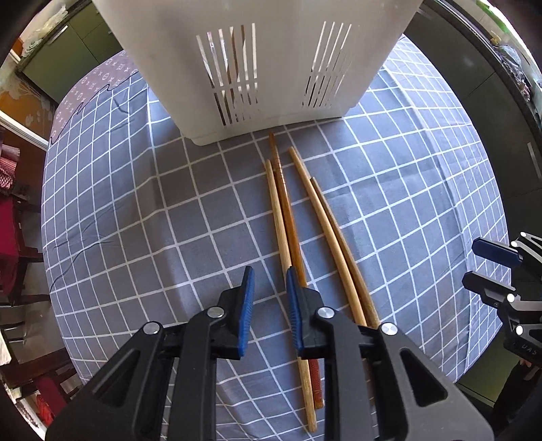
Of the white slotted utensil holder seen at column 244, row 68 and the spot at column 132, row 242, the camera is farther from the spot at column 132, row 242.
From the white slotted utensil holder seen at column 244, row 68 to the spot at column 207, row 301 it is 142 mm.
The segment joining the spot at column 387, row 176 and the spot at column 132, row 242 has a length of 208 mm.
